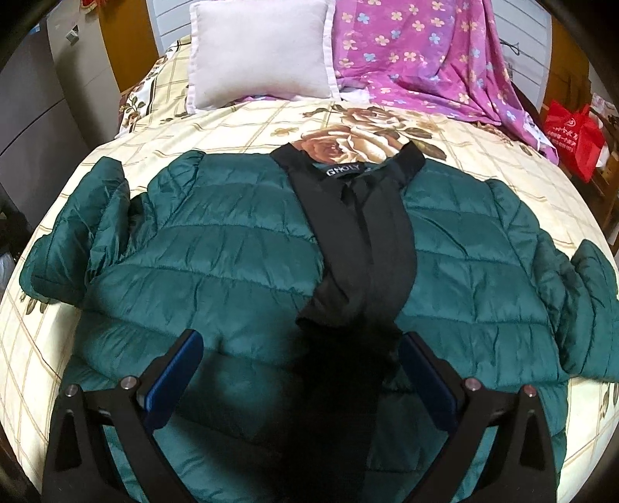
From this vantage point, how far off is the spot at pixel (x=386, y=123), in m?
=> ~0.350 m.
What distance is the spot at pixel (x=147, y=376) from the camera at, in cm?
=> ~6.8 cm.
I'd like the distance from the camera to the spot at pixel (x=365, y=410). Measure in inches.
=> ~4.1 in.
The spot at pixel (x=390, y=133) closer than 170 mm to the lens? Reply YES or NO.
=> NO.
